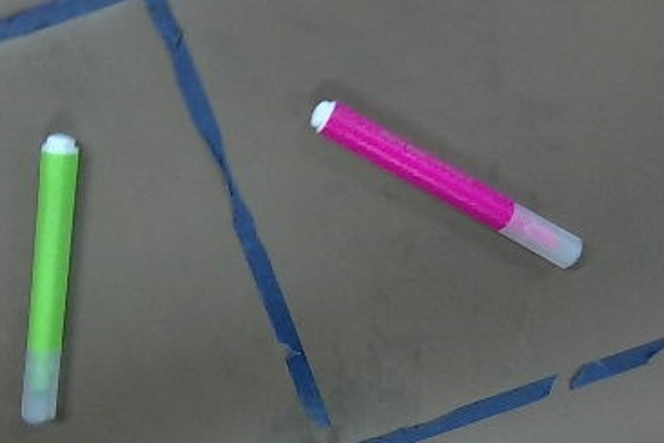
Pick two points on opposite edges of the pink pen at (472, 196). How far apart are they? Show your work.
Real size: about 13.5 cm
Opposite edges: (314, 109), (579, 256)
Apparent size = sqrt((579 - 314)^2 + (256 - 109)^2) = 303 px
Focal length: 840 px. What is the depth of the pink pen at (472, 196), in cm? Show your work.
Distance = focal length * real size / apparent size = 840 * 13.5 / 303 = 37.4 cm
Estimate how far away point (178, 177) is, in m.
0.374
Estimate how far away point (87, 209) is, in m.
0.376
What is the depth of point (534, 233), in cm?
37.4
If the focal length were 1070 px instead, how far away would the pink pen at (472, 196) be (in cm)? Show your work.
Distance = focal length * real size / apparent size = 1070 * 13.5 / 303 = 47.7 cm
